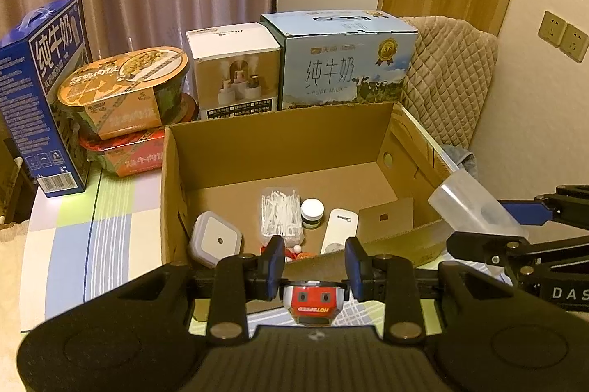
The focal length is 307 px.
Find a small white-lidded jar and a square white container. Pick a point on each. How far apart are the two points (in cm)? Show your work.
Small white-lidded jar: at (312, 213), depth ≈ 40.7 cm
Square white container: at (214, 238), depth ≈ 34.5 cm
Offset in the image plane ≈ 11.8 cm
Depth offset = 40.7 - 34.5 = 6.2 cm
Total distance = √(offset in the image plane² + depth offset²) = √(11.8² + 6.2²) = 13.3 cm
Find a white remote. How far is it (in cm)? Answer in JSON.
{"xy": [339, 231], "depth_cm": 40.8}
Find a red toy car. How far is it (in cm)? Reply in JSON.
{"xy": [310, 303], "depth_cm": 11.6}
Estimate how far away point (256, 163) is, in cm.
44.7
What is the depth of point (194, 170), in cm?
41.5
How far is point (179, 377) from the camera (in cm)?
4.3
